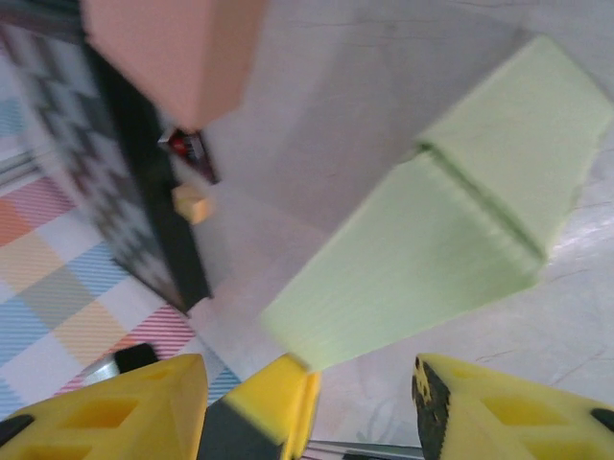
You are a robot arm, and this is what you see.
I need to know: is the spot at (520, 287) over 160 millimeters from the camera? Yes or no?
no
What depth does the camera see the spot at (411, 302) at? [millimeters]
about 111 millimeters
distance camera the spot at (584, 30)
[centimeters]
about 13 centimeters
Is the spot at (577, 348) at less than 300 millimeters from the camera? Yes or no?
yes
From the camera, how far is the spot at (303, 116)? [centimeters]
about 24 centimeters
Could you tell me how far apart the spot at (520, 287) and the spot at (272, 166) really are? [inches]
about 9 inches
